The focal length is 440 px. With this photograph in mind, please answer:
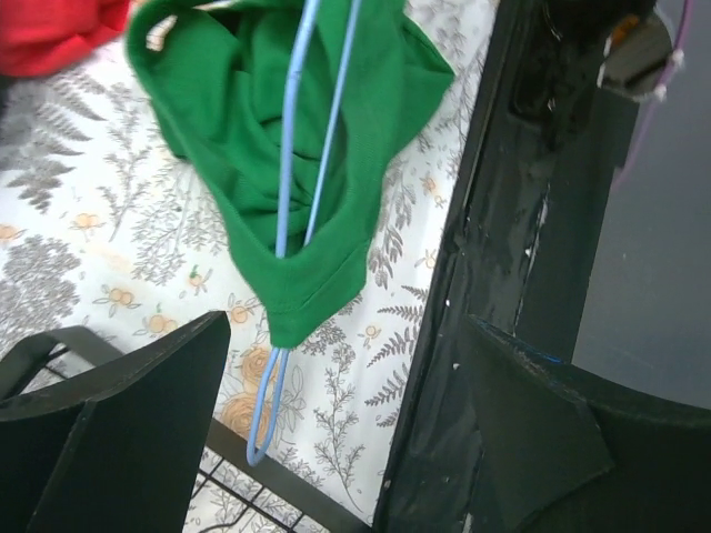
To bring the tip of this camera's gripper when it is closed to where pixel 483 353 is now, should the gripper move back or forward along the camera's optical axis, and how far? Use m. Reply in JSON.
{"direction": "back", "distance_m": 0.028}

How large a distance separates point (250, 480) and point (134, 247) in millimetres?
192

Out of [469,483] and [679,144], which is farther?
[679,144]

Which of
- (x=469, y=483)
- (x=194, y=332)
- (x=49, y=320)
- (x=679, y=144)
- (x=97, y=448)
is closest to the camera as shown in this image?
(x=97, y=448)

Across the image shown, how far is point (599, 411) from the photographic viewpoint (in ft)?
0.223

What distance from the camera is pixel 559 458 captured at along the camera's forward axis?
0.259 feet

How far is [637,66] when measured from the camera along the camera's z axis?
1.270ft

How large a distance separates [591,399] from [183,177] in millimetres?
320

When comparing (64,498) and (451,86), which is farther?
(451,86)

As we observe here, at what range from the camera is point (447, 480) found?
34.6 centimetres

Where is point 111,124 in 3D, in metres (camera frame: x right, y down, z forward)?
(-0.179, -0.111, 0.328)

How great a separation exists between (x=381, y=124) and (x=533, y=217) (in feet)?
0.609

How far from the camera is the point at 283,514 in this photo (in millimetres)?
314

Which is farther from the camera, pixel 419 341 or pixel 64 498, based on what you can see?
pixel 419 341

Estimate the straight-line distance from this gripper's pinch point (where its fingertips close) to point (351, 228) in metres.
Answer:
0.073

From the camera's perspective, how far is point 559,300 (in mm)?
365

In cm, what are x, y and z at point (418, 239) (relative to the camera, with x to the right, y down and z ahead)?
(5.8, -2.5, 35.3)

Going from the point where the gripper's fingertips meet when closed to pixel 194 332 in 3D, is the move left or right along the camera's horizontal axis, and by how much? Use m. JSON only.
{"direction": "left", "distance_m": 0.040}

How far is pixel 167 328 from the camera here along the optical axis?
32.5cm

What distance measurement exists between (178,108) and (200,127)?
17 mm

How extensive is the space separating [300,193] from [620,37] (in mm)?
333

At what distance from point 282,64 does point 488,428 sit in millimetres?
253

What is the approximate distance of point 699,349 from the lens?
381mm

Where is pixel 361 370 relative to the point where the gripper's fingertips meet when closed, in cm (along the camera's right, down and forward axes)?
(1.3, 6.0, 19.2)

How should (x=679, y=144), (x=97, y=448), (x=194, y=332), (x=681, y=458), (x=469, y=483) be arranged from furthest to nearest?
1. (x=679, y=144)
2. (x=469, y=483)
3. (x=194, y=332)
4. (x=97, y=448)
5. (x=681, y=458)

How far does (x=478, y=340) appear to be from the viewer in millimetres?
126

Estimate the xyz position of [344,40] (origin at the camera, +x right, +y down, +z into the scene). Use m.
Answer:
(-0.001, -0.128, 0.240)
